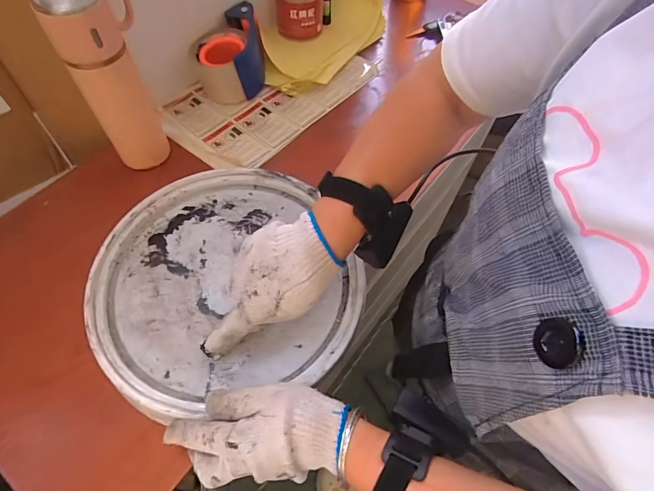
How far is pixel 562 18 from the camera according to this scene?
0.24 metres

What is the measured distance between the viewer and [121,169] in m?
0.54

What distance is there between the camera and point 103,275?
428 millimetres

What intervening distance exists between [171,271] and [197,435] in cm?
18.6

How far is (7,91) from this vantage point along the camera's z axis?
51.2cm

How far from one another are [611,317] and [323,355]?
266 mm

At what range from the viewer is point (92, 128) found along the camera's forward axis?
602 mm

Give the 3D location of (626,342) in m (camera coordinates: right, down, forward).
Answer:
(0.129, 0.042, 0.167)

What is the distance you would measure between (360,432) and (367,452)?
18 mm

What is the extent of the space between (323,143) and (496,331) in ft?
1.39

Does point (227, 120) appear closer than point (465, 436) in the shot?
No

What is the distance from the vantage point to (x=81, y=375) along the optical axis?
402mm

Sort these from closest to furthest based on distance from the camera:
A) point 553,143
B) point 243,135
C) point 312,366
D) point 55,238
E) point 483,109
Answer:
1. point 553,143
2. point 483,109
3. point 312,366
4. point 55,238
5. point 243,135

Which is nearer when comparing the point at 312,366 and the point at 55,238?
the point at 312,366

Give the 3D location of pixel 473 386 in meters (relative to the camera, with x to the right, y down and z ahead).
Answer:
(0.105, 0.101, 0.278)

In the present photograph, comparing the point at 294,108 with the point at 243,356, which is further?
the point at 294,108

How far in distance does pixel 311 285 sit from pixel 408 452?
0.507 ft

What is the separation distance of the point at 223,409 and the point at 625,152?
0.34 meters

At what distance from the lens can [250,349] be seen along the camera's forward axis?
40.4cm

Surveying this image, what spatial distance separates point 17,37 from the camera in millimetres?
468

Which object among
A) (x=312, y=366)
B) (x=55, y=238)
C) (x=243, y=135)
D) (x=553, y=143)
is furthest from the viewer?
(x=243, y=135)

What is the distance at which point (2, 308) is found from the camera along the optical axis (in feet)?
1.42

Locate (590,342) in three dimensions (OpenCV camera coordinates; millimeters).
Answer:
(121, 45, 178)
